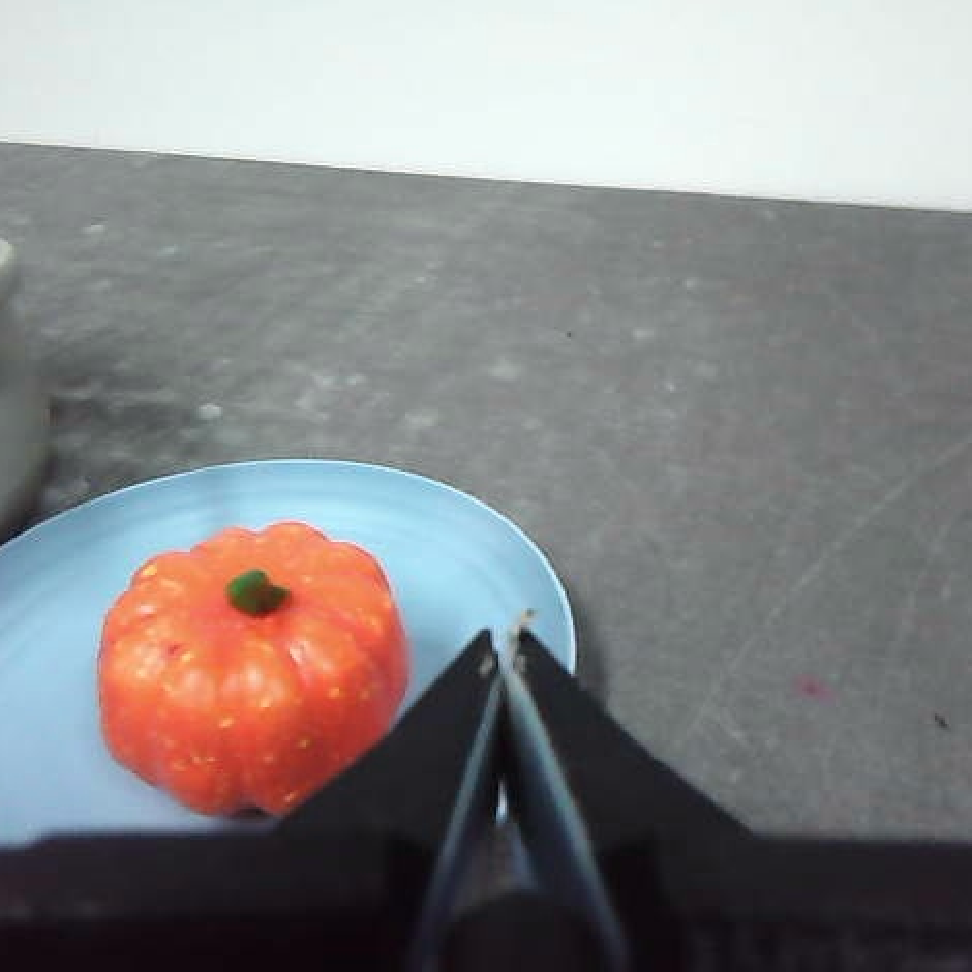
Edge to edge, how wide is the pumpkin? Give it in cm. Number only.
7.7
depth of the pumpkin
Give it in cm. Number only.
22.6
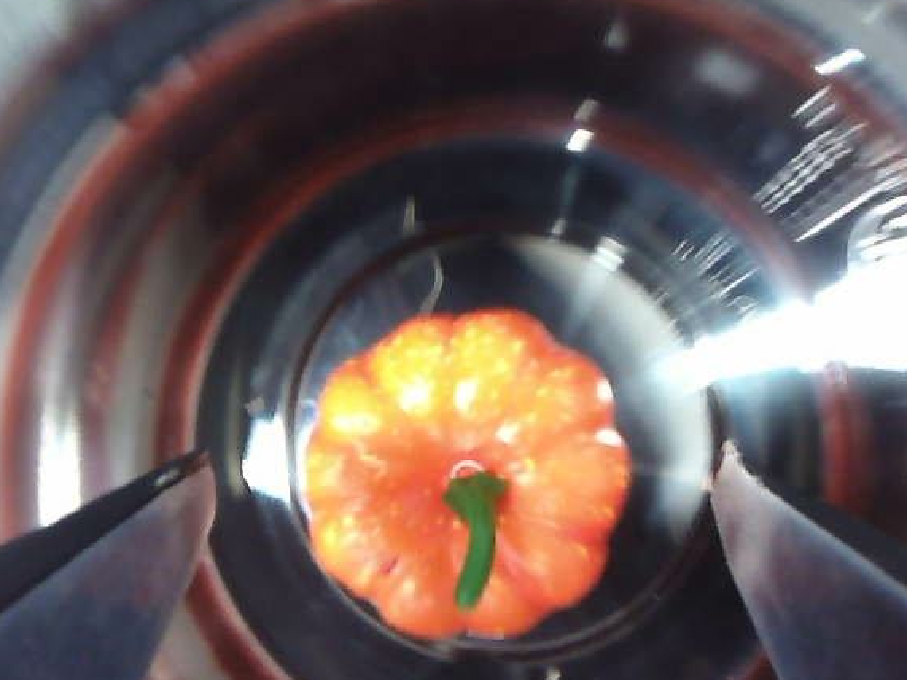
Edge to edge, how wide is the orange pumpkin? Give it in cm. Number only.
7.1
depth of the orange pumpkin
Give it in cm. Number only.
15.6
